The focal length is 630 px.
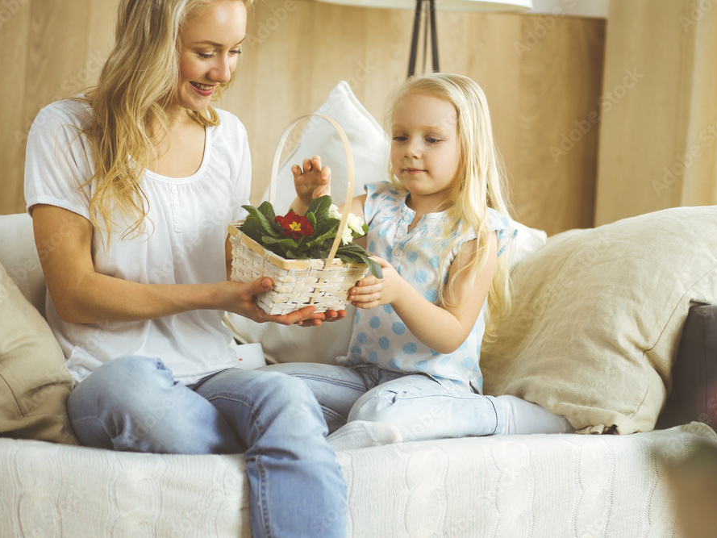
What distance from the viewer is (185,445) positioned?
35.2 inches

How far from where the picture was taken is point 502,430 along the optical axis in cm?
106

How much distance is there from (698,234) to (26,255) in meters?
1.24

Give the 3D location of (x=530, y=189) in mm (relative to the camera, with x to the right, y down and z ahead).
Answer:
(648, -301, 2365)

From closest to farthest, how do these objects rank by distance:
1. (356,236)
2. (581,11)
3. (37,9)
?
1. (356,236)
2. (37,9)
3. (581,11)

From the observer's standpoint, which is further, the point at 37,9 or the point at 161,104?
the point at 37,9

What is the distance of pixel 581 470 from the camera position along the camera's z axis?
3.16ft

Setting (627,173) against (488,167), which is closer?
(488,167)

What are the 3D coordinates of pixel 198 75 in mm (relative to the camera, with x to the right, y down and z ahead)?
(-259, -314, 1032)

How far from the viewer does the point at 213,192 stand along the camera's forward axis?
1145 mm

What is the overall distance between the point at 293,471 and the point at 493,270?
0.54m

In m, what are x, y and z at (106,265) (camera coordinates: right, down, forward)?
(-0.41, -0.01, 1.04)

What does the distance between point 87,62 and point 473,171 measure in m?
1.43

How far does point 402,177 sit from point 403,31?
1208mm

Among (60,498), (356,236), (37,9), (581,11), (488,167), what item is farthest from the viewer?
(581,11)

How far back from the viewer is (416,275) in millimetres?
1174

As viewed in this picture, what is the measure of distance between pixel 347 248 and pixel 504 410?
1.33ft

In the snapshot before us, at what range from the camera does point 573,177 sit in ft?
7.83

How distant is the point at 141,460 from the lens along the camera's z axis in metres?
0.85

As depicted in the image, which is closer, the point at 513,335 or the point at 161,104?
the point at 161,104

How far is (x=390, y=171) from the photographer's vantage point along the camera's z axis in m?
1.34

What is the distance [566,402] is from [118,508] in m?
0.69

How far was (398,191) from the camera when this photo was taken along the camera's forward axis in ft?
4.31
